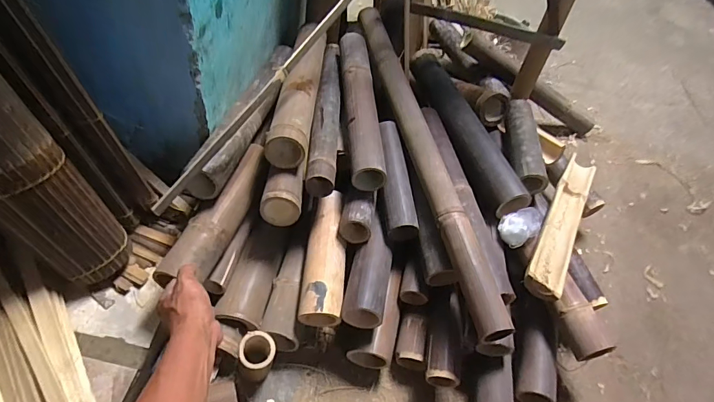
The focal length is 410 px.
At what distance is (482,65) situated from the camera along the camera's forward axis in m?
1.111

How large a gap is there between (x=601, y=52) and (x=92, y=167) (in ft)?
5.461

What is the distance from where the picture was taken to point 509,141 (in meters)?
0.909

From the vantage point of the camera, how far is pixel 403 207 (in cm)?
72.2

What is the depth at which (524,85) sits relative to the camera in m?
1.065

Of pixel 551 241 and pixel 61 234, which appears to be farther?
pixel 551 241

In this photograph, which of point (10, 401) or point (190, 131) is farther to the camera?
point (190, 131)

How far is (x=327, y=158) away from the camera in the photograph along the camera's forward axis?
701 mm

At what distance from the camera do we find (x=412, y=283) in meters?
0.714

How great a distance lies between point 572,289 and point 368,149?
1.461 ft

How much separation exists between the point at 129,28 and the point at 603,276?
1049 mm

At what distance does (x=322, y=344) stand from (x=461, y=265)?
0.980 ft

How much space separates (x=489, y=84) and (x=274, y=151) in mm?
680

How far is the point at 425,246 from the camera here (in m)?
0.705

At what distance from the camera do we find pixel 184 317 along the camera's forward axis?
0.470 m

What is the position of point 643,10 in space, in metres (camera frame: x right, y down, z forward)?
(1.247, -0.826, 1.786)

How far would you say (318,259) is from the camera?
693mm

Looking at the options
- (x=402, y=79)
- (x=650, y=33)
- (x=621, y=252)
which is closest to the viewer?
(x=402, y=79)

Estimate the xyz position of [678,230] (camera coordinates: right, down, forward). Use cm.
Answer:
(81.9, 7.4, 103.8)

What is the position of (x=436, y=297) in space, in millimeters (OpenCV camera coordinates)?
(141, 170, 714)

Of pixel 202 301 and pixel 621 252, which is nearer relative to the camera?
pixel 202 301

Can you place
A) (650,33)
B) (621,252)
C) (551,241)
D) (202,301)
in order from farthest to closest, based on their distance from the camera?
(650,33) > (621,252) > (551,241) > (202,301)

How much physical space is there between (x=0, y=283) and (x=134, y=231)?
19.2 centimetres
